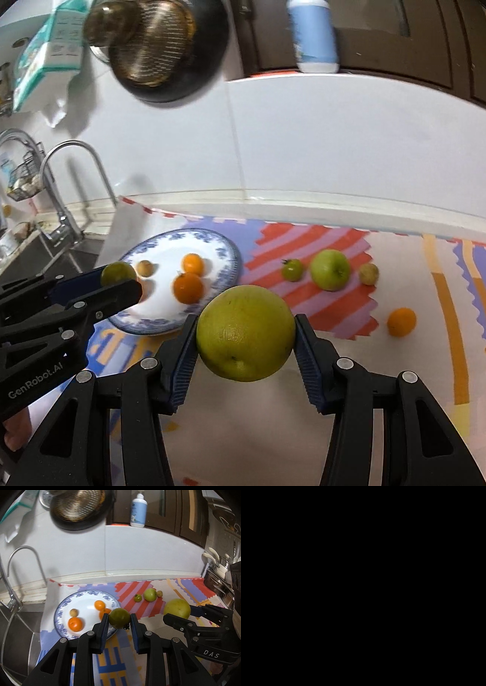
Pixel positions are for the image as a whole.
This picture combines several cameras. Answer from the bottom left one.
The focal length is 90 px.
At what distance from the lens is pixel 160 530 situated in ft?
1.150

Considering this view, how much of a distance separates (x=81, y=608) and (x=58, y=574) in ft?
0.637

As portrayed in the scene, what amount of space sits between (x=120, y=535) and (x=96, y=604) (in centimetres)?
25.7

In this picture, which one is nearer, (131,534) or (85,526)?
(85,526)

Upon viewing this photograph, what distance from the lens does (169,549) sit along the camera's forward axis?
35.7 cm

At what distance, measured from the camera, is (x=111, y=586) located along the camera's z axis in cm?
38.3

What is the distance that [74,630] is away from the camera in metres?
0.204

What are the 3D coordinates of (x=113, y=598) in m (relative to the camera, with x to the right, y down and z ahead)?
(-0.020, 0.021, 0.318)

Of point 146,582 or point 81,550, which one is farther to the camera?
point 146,582

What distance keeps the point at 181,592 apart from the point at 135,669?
0.400 m

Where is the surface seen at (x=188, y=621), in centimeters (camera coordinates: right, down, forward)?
(9.0, 3.8, 9.1)

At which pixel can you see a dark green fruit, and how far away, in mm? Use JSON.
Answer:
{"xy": [119, 618], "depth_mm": 110}

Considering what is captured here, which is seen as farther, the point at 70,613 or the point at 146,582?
the point at 146,582

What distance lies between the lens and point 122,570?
0.391 metres

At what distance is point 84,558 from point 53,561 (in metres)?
0.138

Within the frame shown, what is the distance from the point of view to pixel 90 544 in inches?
11.47

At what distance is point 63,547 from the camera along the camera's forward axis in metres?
0.270

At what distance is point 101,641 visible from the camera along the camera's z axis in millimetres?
73
